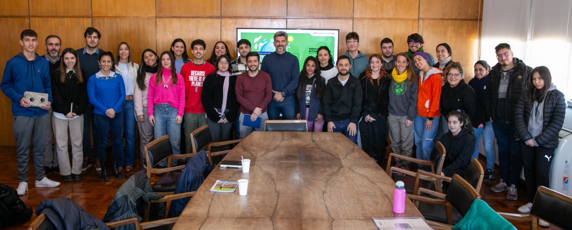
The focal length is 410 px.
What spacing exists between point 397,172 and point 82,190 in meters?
3.54

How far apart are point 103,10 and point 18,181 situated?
298 cm

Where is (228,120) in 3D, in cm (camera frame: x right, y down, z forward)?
(-70, 6, 499)

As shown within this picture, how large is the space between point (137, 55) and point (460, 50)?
515 centimetres

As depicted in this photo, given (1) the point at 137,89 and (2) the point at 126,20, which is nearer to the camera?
(1) the point at 137,89

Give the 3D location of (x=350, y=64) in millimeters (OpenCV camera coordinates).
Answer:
(789, -614, 4996)

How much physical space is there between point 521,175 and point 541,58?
1.35 meters

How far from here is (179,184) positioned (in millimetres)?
2670

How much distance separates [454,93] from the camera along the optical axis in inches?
181

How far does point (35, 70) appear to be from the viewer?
4.38 meters

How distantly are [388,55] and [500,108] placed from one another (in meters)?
1.62

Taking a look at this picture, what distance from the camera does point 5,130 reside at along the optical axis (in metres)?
6.71

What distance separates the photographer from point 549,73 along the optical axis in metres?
3.72

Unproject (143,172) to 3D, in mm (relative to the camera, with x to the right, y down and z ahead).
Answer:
(-885, 359, 2547)

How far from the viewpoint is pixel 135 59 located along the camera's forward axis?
21.7ft

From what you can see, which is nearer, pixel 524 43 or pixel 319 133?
pixel 319 133

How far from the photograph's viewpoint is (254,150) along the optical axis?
3346 millimetres

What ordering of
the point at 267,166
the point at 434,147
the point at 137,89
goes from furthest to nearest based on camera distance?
the point at 137,89, the point at 434,147, the point at 267,166

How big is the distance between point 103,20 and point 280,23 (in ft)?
9.23

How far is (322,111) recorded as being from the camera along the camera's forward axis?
4.97m

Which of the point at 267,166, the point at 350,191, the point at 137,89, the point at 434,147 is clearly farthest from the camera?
the point at 137,89

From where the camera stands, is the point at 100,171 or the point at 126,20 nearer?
the point at 100,171

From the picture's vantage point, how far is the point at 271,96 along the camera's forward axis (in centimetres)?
492
